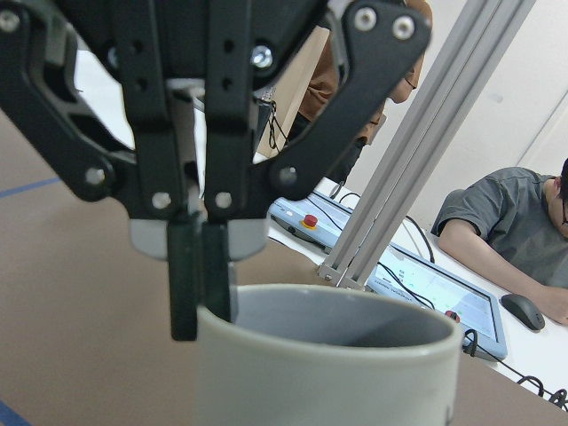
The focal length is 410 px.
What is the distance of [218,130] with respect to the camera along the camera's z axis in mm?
116

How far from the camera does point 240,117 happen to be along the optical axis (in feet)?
0.37

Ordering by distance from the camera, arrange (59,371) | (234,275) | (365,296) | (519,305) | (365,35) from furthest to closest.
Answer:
1. (519,305)
2. (59,371)
3. (365,296)
4. (234,275)
5. (365,35)

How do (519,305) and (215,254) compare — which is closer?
(215,254)

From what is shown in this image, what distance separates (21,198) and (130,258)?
15.9cm

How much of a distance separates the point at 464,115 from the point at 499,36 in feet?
0.28

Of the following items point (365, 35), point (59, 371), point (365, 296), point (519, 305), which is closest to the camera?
point (365, 35)

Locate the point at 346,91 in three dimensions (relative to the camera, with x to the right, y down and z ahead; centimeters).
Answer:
(1.7, -3.2, 11.1)

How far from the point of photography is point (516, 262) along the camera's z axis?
3.778ft

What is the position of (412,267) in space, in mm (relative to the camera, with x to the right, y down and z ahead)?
(283, 125, 915)

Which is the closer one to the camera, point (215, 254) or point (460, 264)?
point (215, 254)

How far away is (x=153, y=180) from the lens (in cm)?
12.1

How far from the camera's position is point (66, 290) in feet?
1.33

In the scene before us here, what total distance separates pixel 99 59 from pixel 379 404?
11.6 centimetres

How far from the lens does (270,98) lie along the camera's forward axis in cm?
107.2

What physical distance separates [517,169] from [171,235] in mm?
1310

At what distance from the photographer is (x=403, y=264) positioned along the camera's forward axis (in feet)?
2.99

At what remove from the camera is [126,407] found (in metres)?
0.33

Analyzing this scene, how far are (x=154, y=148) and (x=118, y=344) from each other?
31.5cm

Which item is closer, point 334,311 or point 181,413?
point 334,311

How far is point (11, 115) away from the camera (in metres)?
0.12

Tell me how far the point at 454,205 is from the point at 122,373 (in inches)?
42.90

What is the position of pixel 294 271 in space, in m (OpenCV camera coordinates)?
(0.013, 0.085, 0.585)
